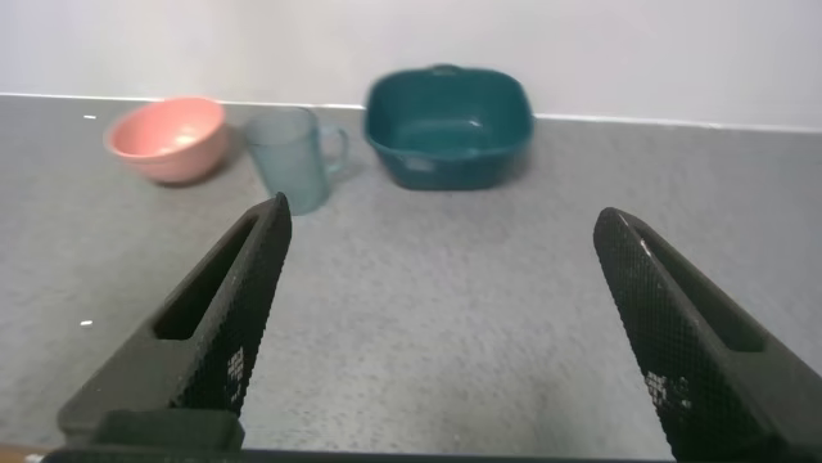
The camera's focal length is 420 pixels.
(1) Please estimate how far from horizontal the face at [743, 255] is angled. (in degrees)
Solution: 0
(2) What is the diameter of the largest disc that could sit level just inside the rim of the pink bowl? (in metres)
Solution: 0.130
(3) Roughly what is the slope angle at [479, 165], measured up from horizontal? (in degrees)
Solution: 70
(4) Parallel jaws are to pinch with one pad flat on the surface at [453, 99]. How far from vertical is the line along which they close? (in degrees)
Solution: 76
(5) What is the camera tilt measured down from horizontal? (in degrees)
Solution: 46
